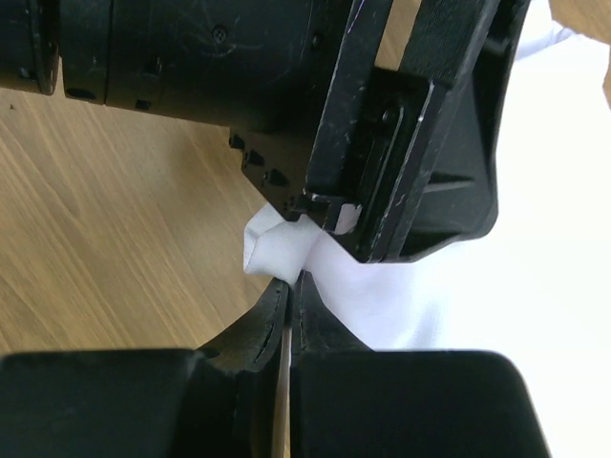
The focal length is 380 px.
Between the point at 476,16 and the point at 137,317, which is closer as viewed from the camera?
the point at 476,16

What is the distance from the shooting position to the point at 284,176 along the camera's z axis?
109 mm

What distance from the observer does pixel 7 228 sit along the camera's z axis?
0.222 metres

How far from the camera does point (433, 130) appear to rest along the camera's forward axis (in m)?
0.089

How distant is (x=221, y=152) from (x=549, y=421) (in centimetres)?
22.4

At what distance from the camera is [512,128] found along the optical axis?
0.173 metres

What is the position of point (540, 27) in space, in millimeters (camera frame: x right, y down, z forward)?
(108, -95, 173)

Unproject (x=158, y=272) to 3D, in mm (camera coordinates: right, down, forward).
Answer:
(-86, 23, 218)

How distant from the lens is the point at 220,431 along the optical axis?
0.044m

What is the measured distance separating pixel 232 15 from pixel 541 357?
0.205 metres

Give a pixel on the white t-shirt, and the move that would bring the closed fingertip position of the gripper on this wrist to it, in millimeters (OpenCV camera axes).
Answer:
[272,250], offset (-7, -13, -13)

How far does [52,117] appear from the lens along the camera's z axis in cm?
21.4

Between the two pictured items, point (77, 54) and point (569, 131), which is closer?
point (77, 54)

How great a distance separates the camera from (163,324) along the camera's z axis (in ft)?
0.723

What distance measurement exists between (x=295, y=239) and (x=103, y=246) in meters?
0.140

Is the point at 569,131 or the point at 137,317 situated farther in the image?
the point at 137,317

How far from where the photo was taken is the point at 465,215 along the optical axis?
0.138 metres

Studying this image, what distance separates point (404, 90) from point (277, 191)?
1.84 inches
